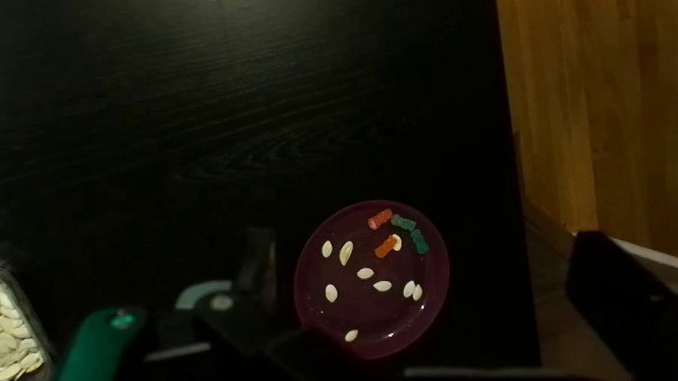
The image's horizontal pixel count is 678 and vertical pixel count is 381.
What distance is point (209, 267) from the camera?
0.579 m

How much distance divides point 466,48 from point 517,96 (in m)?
0.933

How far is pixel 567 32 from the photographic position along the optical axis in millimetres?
1493

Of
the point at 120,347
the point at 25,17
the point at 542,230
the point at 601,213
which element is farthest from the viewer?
the point at 601,213

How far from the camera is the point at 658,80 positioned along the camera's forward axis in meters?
1.594

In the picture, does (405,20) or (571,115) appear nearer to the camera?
(405,20)

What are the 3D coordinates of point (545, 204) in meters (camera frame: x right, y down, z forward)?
(0.583, 0.040, 1.584)

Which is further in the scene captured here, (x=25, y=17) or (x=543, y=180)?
(x=543, y=180)

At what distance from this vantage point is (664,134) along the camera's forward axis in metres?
1.638

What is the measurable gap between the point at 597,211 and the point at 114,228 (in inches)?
57.99

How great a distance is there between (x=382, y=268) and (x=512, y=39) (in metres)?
1.034

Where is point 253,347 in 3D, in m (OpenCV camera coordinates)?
(-0.015, 0.028, 0.096)

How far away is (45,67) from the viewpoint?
19.69 inches

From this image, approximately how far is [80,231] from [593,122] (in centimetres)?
143.8

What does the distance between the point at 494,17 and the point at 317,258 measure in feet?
1.102

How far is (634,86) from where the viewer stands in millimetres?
1579

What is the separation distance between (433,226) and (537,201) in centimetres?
103.9

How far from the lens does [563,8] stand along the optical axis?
1.477m

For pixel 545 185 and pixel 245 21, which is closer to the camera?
pixel 245 21

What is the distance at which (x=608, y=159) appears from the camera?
5.292ft

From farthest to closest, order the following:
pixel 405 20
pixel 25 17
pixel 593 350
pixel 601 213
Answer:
1. pixel 601 213
2. pixel 593 350
3. pixel 405 20
4. pixel 25 17

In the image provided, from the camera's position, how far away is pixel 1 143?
499 millimetres

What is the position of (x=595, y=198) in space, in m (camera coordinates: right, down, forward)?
(0.742, 0.023, 1.629)
